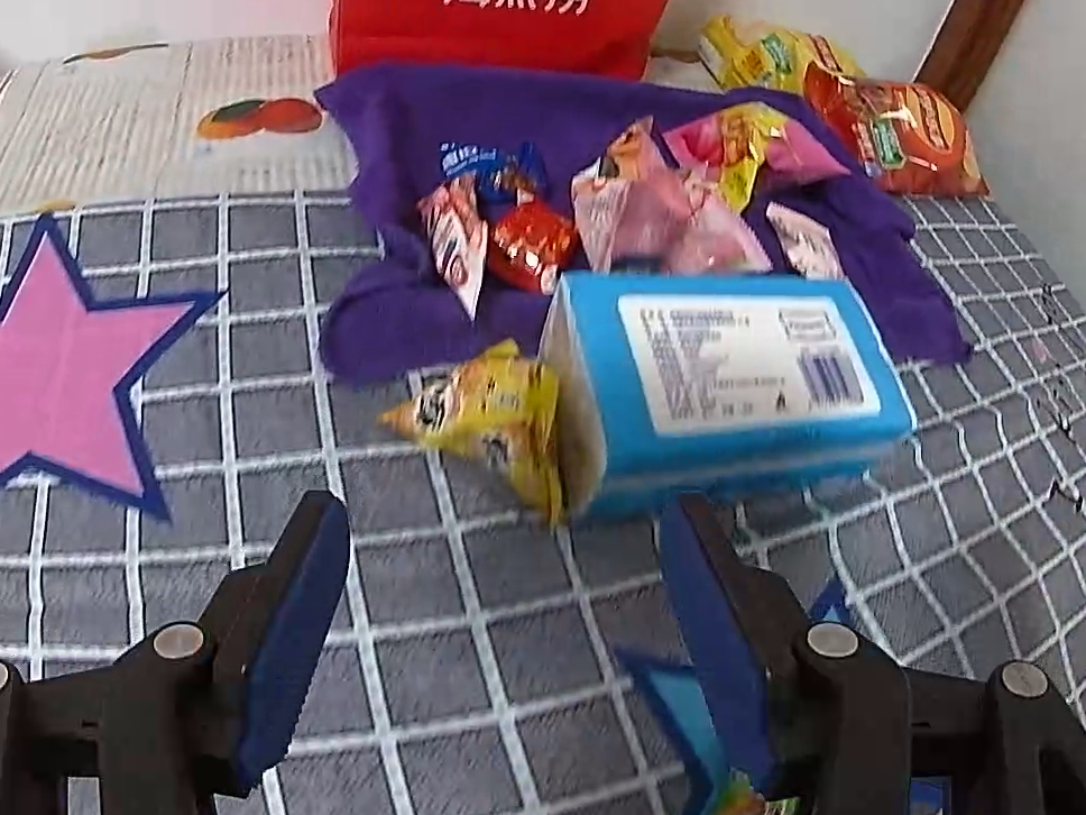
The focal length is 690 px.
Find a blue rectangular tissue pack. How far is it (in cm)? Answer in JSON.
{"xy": [712, 384], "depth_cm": 25.9}
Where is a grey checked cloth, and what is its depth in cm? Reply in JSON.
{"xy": [469, 809], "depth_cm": 19.1}
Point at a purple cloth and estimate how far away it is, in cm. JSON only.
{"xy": [394, 318], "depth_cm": 28.8}
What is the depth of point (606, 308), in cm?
27.3
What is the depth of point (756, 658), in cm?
7.3
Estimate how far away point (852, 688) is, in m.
0.065
